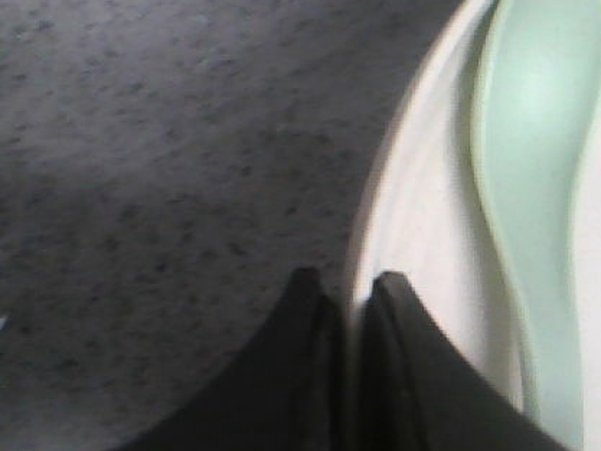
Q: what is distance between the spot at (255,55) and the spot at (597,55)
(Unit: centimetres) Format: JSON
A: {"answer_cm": 11.0}
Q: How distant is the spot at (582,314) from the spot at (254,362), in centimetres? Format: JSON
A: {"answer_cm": 12.1}
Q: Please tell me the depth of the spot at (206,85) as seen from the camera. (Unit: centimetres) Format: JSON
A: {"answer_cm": 22.4}
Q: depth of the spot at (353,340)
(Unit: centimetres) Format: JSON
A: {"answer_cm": 11.6}
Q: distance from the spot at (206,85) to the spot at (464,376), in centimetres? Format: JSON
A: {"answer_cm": 15.7}
